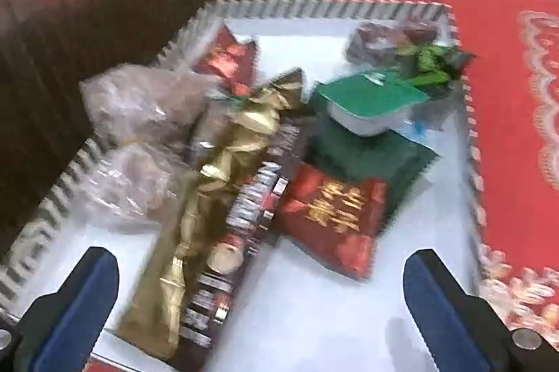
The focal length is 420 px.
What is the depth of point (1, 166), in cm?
36.3
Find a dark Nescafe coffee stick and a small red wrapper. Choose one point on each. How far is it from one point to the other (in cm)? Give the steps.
Dark Nescafe coffee stick: at (247, 236), depth ≈ 19.3 cm
Small red wrapper: at (229, 60), depth ≈ 31.6 cm
Difference in the image plane ≈ 10.6 cm
Depth difference = 31.6 - 19.3 = 12.3 cm
Straight-line distance = √(difference in the image plane² + depth difference²) = √(10.6² + 12.3²) = 16.2 cm
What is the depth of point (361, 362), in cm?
16.1
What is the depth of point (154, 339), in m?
0.162
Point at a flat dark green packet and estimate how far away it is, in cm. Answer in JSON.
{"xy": [375, 158], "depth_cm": 22.3}
